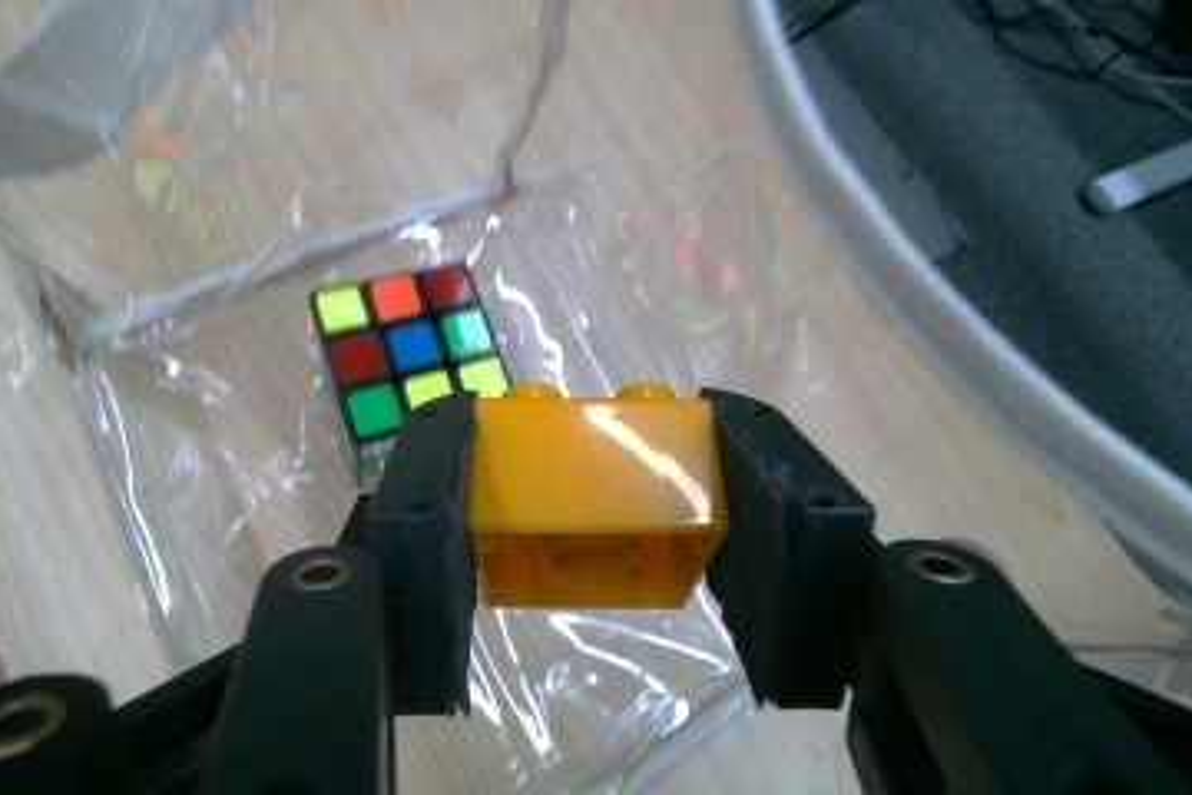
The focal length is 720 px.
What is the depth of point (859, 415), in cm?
32.6
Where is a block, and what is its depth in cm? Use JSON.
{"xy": [594, 498], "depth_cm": 9.1}
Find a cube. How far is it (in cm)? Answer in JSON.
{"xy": [412, 352], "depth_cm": 23.5}
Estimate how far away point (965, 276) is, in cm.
120.7
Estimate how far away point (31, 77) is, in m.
0.126
